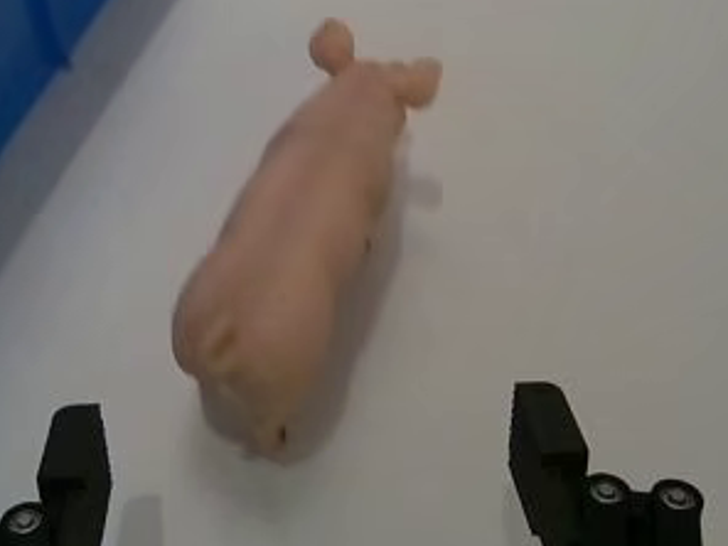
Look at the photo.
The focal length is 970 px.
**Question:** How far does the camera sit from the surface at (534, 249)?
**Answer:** about 24.5 centimeters

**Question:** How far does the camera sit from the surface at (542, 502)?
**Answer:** about 16.3 centimeters

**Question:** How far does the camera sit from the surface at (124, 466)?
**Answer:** about 20.9 centimeters

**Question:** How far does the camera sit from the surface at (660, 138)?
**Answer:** about 26.5 centimeters

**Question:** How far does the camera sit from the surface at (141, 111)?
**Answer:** about 25.4 centimeters

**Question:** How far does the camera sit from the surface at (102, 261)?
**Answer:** about 23.1 centimeters

